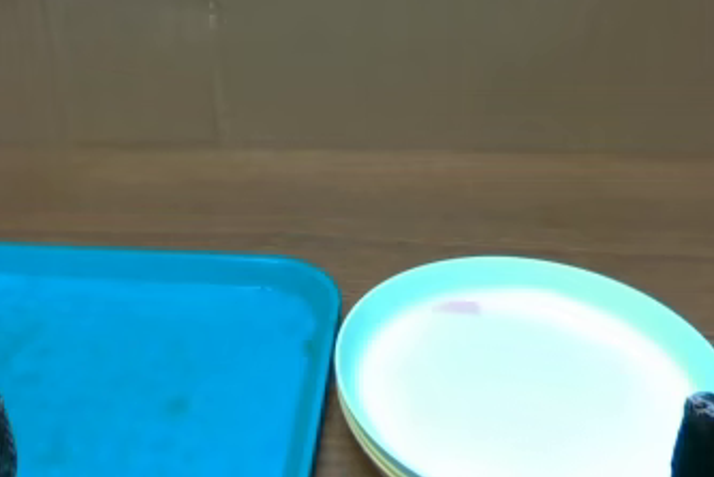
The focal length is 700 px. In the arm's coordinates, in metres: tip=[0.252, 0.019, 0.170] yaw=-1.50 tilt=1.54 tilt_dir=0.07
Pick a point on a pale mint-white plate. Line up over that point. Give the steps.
Pale mint-white plate: at (520, 368)
Going straight down, the gripper lands: below the image
Gap right in the image ~ 0.090 m
Gap up in the image ~ 0.211 m
Image right, in the arm's axes = (cos(yaw), sin(yaw)) = (cos(-1.50), sin(-1.50)) = (0.071, -0.997)
Image up, in the arm's axes = (-sin(yaw), cos(yaw)) = (0.997, 0.071)
Move = gap right * image right + gap up * image up = 0.090 * (0.071, -0.997) + 0.211 * (0.997, 0.071) = (0.217, -0.075) m
Target = tip + move = (0.252, 0.019) + (0.217, -0.075) = (0.469, -0.056) m
Length of the move = sqrt(0.217**2 + (-0.075)**2) = 0.230 m
Already lined up (within 0.02 m)? 0.230 >= 0.02, so no
